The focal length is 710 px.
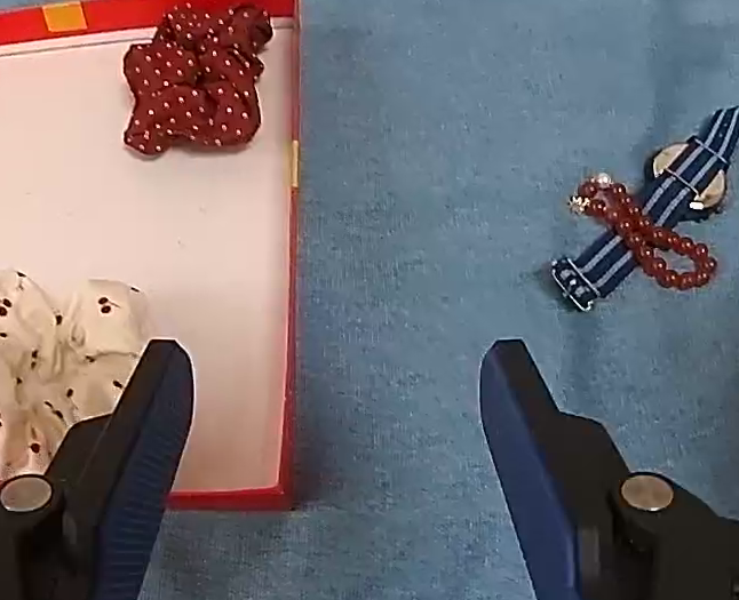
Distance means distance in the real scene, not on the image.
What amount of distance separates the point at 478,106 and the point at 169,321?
180 millimetres

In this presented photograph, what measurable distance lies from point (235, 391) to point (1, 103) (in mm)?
216

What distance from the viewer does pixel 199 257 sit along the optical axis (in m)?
0.286

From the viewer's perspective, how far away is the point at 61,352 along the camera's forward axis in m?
0.231

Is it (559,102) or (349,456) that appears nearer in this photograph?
(349,456)

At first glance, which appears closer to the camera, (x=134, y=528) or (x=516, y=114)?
(x=134, y=528)

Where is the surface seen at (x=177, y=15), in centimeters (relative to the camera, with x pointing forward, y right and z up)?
(32.0, -9.6, 14.0)

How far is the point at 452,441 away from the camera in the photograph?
0.251 meters

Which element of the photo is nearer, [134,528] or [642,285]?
[134,528]

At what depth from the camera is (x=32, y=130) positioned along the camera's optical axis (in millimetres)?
323

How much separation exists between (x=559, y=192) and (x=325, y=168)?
108mm

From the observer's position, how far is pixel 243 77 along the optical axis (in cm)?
30.1

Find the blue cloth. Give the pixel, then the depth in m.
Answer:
[437,49], 0.353 m

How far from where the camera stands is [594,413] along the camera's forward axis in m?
0.254

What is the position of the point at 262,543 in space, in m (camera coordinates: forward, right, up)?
(0.233, -0.036, -0.086)

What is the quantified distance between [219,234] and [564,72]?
0.643 feet

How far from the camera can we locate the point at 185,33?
0.315m

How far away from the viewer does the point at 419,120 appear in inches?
13.02
